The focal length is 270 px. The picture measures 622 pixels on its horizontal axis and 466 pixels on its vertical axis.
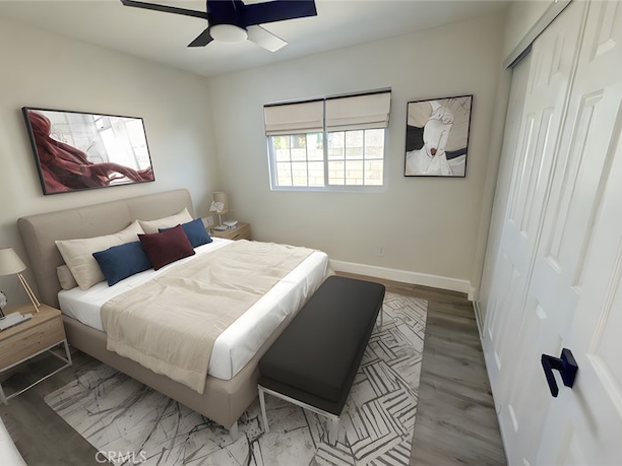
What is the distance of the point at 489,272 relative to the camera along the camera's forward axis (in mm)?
2459

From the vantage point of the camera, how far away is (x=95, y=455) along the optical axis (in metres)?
1.49

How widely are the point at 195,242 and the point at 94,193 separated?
1.05m

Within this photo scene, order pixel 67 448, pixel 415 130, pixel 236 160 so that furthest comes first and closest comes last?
pixel 236 160 > pixel 415 130 > pixel 67 448

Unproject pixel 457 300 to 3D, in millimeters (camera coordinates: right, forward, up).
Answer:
(1595, 2923, -730)

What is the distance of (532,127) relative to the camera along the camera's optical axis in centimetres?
153

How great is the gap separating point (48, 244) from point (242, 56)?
2.66m

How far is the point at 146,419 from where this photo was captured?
169 centimetres

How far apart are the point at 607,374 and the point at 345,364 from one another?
3.52ft

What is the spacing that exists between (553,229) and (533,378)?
0.65m

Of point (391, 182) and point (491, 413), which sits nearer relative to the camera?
point (491, 413)

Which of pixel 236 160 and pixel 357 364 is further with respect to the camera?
pixel 236 160

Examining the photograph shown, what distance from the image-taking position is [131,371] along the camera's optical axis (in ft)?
5.97

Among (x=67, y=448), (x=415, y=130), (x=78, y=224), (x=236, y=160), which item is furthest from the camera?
(x=236, y=160)

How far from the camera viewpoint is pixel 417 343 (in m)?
2.29

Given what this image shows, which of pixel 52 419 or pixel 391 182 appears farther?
pixel 391 182

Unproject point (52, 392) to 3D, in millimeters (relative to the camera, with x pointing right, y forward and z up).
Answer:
(-1879, 1891, -1158)

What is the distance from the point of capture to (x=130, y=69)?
2788 mm

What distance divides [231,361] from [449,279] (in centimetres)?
263

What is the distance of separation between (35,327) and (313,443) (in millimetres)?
2078

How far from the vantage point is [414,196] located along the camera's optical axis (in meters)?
3.02

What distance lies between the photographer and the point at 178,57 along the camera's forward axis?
116 inches

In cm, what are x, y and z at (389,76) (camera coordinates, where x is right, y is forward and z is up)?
(83, 283, 166)
